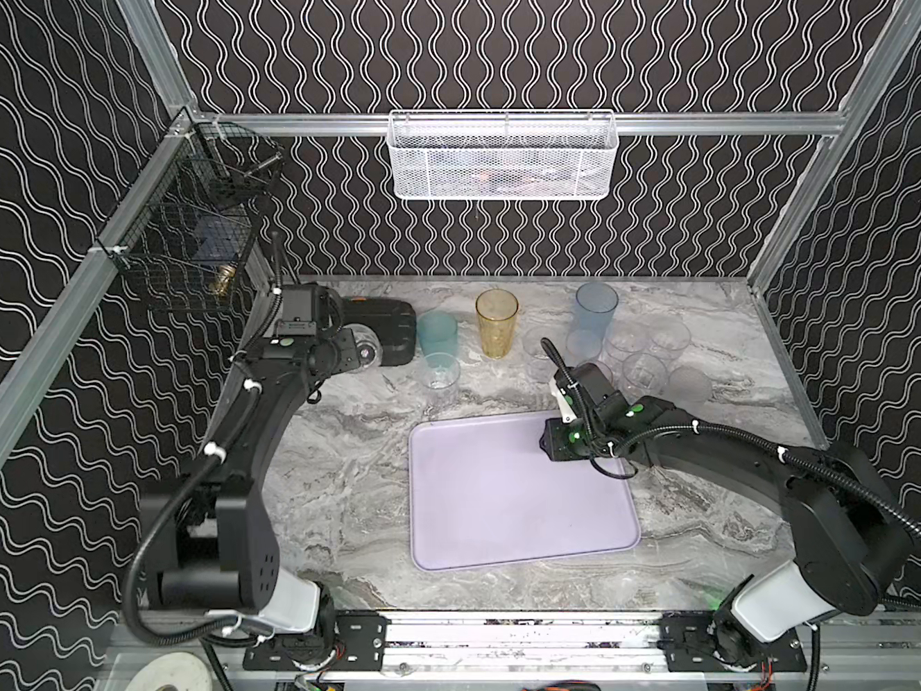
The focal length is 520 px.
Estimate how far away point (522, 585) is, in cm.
81.2
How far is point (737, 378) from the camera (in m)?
1.052
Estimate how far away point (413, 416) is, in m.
0.998
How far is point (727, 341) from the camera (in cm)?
112.4
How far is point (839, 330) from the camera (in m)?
0.971
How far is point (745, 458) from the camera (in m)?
0.521
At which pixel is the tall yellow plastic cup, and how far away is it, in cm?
(497, 318), 97.5 cm
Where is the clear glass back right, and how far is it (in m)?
(669, 335), 1.070 m
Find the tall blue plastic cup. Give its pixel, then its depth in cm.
(596, 302), 99.4 cm
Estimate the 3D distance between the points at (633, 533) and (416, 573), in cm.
36.1
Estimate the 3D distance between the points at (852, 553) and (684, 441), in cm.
17.7
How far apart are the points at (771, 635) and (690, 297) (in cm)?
74.3
